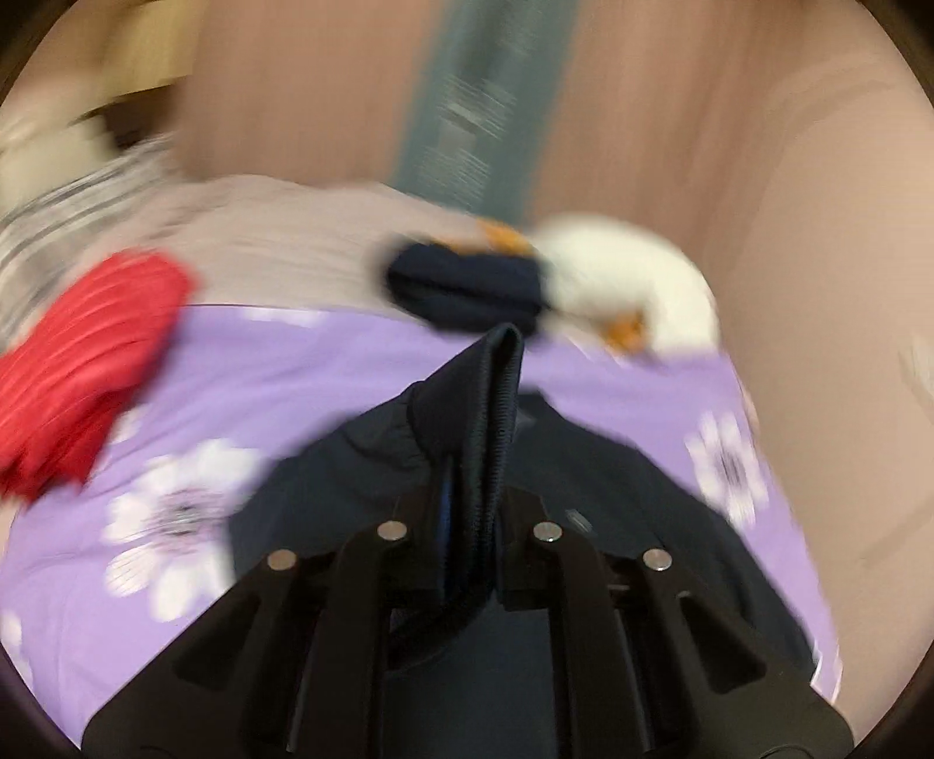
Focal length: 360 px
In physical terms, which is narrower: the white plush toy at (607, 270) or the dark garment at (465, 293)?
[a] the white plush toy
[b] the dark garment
b
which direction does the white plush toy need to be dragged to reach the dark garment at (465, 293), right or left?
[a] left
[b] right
a
